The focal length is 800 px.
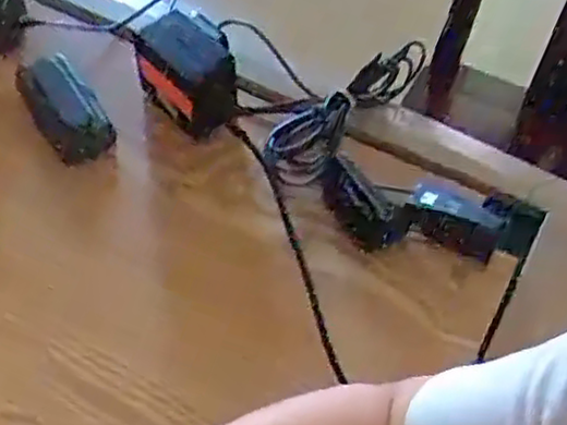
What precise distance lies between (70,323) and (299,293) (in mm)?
163

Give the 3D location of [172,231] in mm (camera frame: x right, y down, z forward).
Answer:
(-83, 14, 603)

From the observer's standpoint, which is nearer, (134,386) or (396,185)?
(134,386)

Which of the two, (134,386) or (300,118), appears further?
(300,118)

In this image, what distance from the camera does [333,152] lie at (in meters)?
0.61

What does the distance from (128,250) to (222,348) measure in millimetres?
107

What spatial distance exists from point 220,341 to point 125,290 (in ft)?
0.27

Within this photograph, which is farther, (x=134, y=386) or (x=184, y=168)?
(x=184, y=168)

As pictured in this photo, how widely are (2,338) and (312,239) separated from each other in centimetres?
22.8

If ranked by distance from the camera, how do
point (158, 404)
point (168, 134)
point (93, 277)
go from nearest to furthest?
1. point (158, 404)
2. point (93, 277)
3. point (168, 134)

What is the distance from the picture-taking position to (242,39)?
646 mm

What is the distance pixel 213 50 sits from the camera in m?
0.63

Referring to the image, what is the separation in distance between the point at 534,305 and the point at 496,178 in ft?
0.35

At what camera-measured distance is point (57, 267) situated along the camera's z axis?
1.947 feet

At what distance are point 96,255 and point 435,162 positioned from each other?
27.7 cm

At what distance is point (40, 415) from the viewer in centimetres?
52.2

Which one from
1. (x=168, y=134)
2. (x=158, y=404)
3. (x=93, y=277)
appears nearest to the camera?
(x=158, y=404)

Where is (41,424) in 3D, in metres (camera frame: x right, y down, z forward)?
(-0.157, 0.138, 0.520)

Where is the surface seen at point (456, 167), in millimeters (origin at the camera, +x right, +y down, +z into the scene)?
(140, -37, 651)

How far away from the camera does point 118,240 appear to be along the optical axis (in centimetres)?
60.0

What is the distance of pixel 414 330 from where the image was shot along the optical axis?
1.909 feet

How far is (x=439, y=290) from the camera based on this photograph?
0.57 metres

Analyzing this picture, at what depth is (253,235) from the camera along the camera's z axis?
59.3 centimetres
